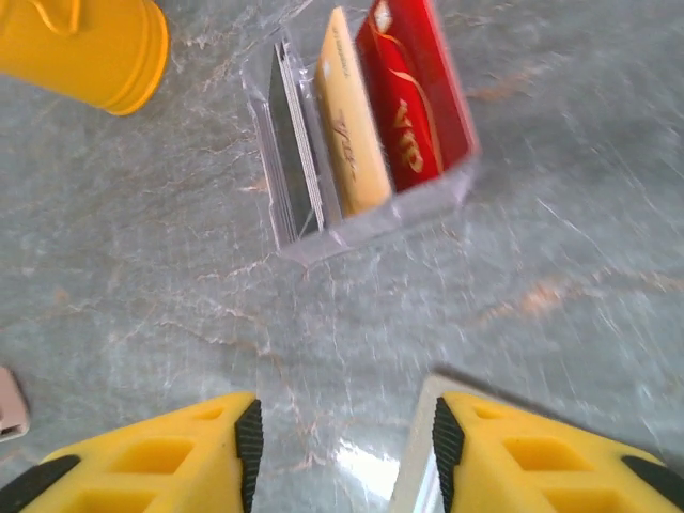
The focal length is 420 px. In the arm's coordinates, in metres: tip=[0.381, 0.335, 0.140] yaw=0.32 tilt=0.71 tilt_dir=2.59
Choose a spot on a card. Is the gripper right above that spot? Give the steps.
Card: at (357, 157)
Spot straight below the gripper: (471, 342)
Offset right in the picture ≈ -0.034 m
Offset up in the picture ≈ 0.082 m
Picture right, in the arm's axes = (cos(yaw), sin(yaw)) = (cos(0.32), sin(0.32)) = (0.949, 0.315)
Picture up, in the arm's axes = (-sin(yaw), cos(yaw)) = (-0.315, 0.949)
Move = offset right × picture right + offset up × picture up = -0.034 × (0.949, 0.315) + 0.082 × (-0.315, 0.949) = (-0.058, 0.067) m
New position = tip + move = (0.381, 0.335) + (-0.058, 0.067) = (0.323, 0.402) m
Distance to move = √((-0.058)² + 0.067²) = 0.089 m
Lined up (within 0.02 m)? 0.089 ≥ 0.02, so no
